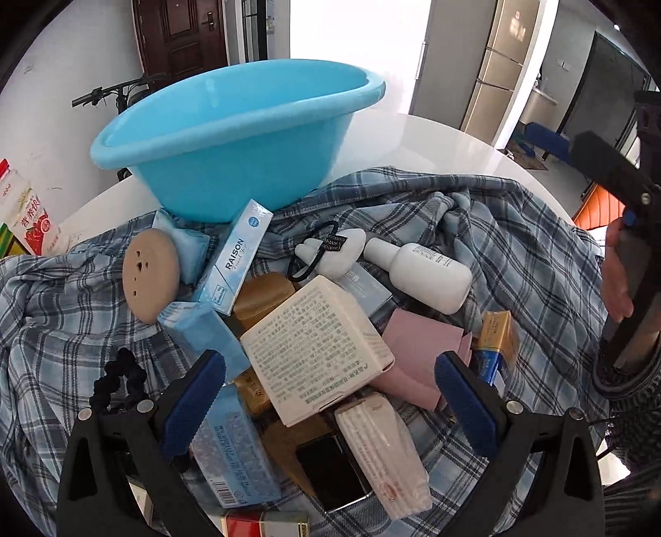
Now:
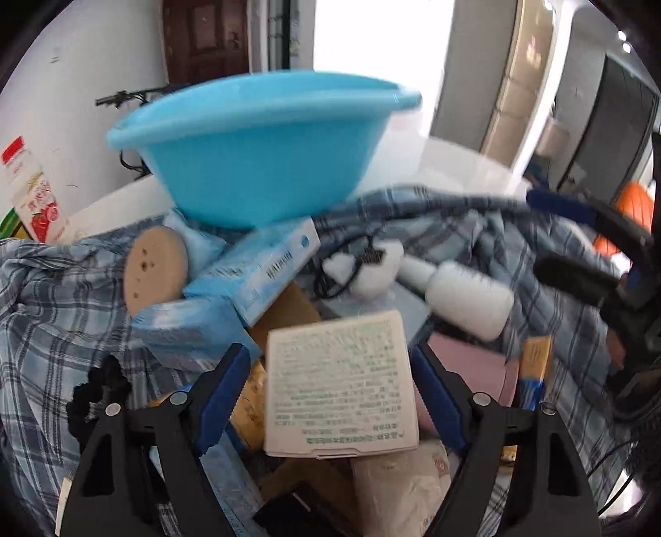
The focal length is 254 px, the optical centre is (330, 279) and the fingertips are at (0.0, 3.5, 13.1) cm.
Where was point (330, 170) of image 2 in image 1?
[300, 164]
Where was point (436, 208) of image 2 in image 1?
[403, 190]
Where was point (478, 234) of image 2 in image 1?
[442, 215]
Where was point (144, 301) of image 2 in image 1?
[142, 298]
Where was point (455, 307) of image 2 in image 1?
[416, 285]
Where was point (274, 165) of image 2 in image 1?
[248, 168]
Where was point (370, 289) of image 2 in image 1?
[332, 272]
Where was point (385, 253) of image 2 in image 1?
[346, 240]
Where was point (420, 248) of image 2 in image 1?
[386, 229]
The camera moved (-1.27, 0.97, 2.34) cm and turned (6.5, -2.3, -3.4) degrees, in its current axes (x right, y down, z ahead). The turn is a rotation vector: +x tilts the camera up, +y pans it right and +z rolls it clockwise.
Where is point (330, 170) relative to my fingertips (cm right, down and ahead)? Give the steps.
Match in image 1: (300, 164)
Lens distortion: too large to triangulate
Depth ≈ 17.8 cm
Right of the camera ≈ 0.0 cm
Down from the camera ≈ -8.2 cm
From the fingertips = (right, down, depth) − fingertips = (0.0, -8.2, 17.8) − (0.0, 3.5, 13.1) = (0.0, -11.7, 4.7) cm
Would closing now pinch that exact spot? no
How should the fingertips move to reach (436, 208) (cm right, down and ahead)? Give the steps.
Match in image 1: (403, 190)
Lens distortion: too large to triangulate
Depth ≈ 21.4 cm
Right of the camera ≈ 9.8 cm
Down from the camera ≈ -6.5 cm
From the fingertips = (right, down, depth) − fingertips = (9.8, -6.5, 21.4) − (0.0, 3.5, 13.1) = (9.8, -10.0, 8.3) cm
Would closing now pinch that exact spot? no
